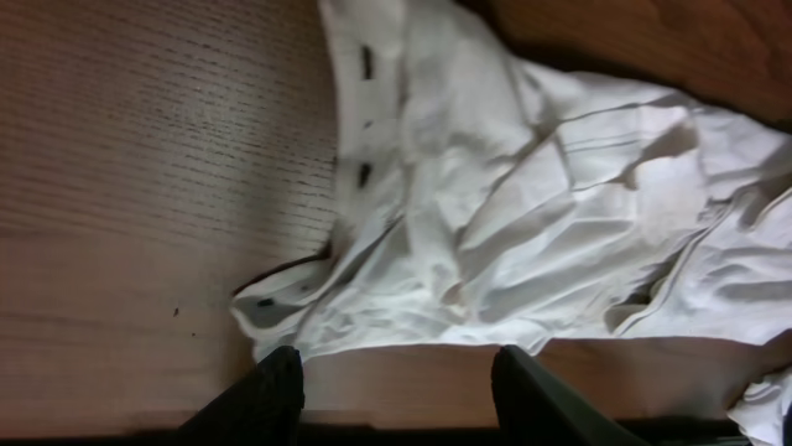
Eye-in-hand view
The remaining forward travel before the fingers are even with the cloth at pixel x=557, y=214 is 13.5 centimetres.
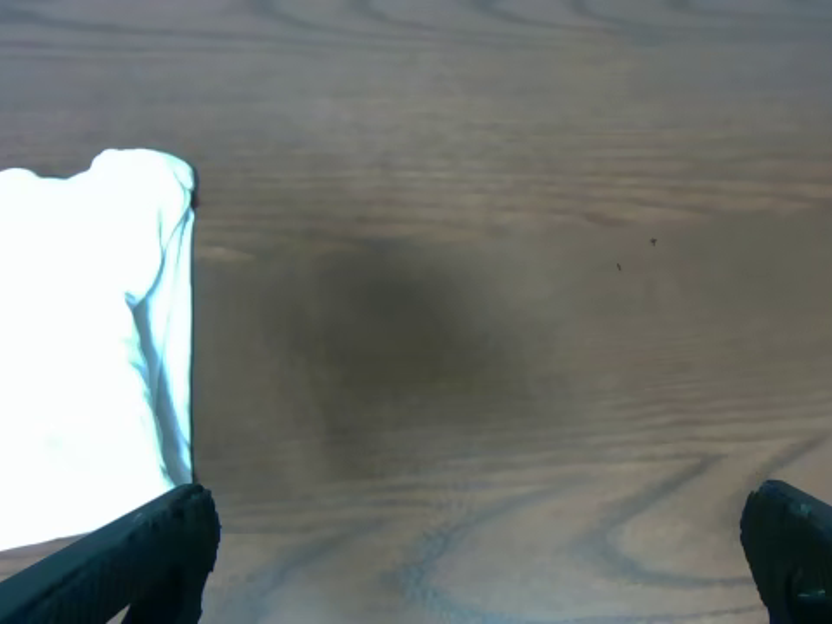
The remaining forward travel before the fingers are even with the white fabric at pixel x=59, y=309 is 21.0 centimetres.
